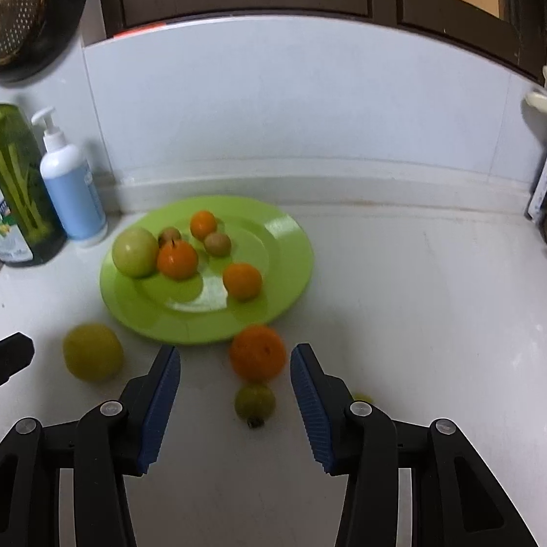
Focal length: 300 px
How far into the scene is the small yellow-green fruit @ x=93, y=356, counting from the camera?
Answer: 7.9 inches
The lime-green plate @ x=188, y=312 and the small orange citrus @ x=256, y=352: which one is nearer to the camera?
Answer: the small orange citrus
Determine whether the small orange citrus @ x=256, y=352 is narrower than 0.9 inches. Return a boolean.
Answer: false
How much is the distance from the lime-green plate @ x=188, y=312 to the small orange citrus @ x=256, y=352?
Answer: 3.5 inches
